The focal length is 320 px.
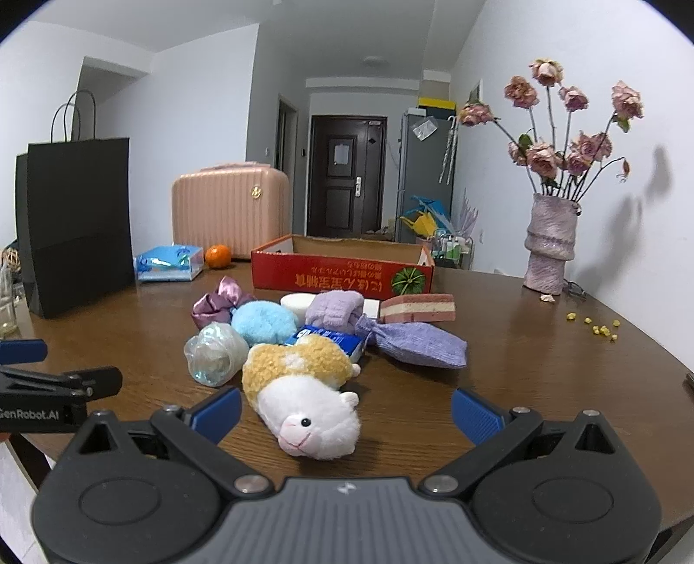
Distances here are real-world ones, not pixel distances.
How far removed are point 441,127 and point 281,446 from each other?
333.7 cm

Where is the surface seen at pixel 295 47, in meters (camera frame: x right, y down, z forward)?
(-0.615, -3.099, 2.772)

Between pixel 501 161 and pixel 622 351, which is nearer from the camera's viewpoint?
pixel 622 351

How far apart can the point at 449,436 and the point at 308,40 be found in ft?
12.943

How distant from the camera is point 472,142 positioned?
2180 millimetres

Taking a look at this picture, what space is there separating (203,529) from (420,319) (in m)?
0.349

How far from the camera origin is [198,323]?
1.241 ft

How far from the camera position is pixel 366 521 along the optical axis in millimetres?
46

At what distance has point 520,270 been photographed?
51.81 inches

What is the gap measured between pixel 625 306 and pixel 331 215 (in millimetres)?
4708

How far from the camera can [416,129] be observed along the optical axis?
9.128 ft

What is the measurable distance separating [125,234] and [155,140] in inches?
121.87

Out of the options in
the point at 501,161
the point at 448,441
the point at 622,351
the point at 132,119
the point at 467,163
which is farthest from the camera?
the point at 132,119

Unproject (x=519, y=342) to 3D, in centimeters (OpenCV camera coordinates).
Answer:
(25.3, 4.3, 42.9)

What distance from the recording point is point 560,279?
0.671 meters

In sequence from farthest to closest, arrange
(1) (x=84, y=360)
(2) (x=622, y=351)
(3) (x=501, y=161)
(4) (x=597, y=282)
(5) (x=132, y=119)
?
(5) (x=132, y=119) → (3) (x=501, y=161) → (4) (x=597, y=282) → (2) (x=622, y=351) → (1) (x=84, y=360)

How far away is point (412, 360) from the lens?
1.122ft

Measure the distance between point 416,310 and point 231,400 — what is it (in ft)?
0.933

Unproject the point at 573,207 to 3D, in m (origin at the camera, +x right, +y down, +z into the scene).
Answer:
(0.527, -0.248, 0.590)

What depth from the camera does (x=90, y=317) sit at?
0.424m

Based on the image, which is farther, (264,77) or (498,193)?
(264,77)

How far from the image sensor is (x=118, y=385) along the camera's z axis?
0.546 feet

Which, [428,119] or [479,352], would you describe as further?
[428,119]
